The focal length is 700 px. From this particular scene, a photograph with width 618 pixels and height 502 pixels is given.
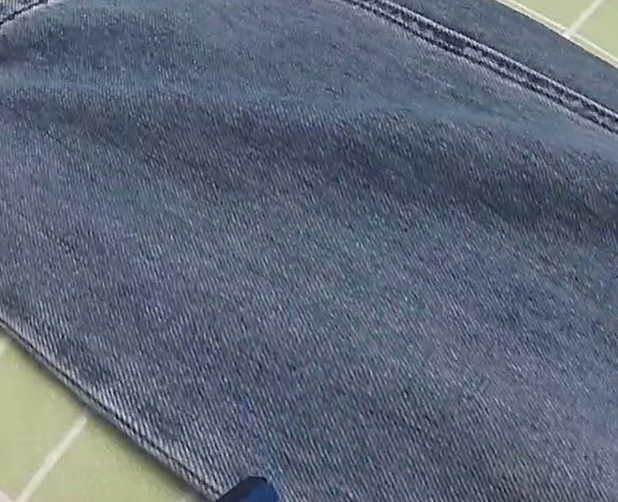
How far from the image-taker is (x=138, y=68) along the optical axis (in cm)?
26.3

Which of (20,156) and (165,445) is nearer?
(165,445)

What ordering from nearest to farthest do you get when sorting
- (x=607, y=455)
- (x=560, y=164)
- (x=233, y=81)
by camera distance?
(x=607, y=455)
(x=560, y=164)
(x=233, y=81)

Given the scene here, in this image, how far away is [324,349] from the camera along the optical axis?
0.201 m

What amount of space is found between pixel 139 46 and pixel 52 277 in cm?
10.2

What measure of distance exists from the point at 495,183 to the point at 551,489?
0.099m

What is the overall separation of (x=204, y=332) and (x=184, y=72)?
0.358 ft

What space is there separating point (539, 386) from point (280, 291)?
0.272ft

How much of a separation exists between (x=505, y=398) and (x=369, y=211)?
2.94 inches

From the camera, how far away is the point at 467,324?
20.8 cm

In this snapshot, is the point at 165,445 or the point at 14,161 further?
the point at 14,161

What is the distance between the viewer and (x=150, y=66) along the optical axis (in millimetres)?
264

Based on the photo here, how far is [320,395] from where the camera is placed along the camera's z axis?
0.196 m

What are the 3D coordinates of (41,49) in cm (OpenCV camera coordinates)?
(-11.0, -8.2, 26.4)

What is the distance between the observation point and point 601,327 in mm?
209

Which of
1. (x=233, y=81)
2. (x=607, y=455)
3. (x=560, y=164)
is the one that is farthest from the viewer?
(x=233, y=81)

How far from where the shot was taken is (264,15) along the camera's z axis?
0.281 m

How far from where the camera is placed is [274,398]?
19.7cm

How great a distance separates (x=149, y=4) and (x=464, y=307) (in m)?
0.185

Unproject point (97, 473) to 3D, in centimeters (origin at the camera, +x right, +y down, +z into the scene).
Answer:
(-6.2, 6.1, 18.8)

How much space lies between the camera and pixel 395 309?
8.30 inches

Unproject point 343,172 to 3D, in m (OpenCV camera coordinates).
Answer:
(0.011, -0.026, 0.230)
